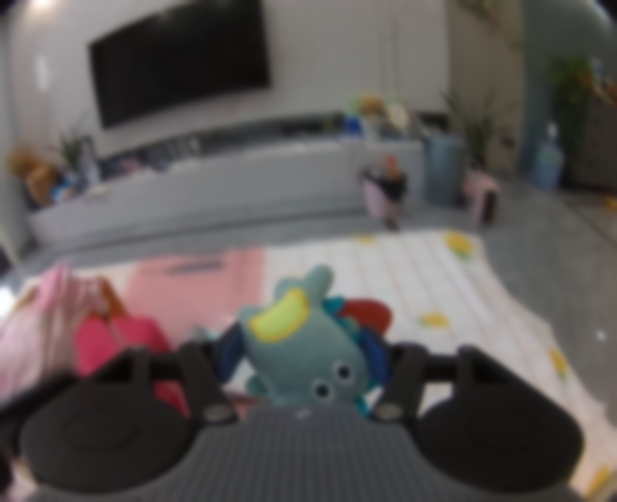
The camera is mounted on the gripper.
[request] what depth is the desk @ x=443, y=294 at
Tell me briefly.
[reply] Its depth is about 0.425 meters.
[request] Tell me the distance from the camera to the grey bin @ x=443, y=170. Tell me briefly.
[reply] Somewhere near 1.410 meters.
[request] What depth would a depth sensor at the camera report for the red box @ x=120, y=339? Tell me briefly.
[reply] The red box @ x=120, y=339 sits about 0.252 meters away.
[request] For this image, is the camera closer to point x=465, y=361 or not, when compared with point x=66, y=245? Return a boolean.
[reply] true
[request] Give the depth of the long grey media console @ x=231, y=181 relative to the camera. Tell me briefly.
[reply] Looks like 1.606 meters.
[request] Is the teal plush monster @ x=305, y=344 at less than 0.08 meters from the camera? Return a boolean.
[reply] false
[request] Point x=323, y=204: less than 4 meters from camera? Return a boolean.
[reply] true
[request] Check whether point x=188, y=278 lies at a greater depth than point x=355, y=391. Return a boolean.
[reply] true
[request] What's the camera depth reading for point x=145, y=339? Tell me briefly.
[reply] The depth is 0.254 meters.
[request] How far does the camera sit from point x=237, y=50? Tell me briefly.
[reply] Its depth is about 1.272 meters.
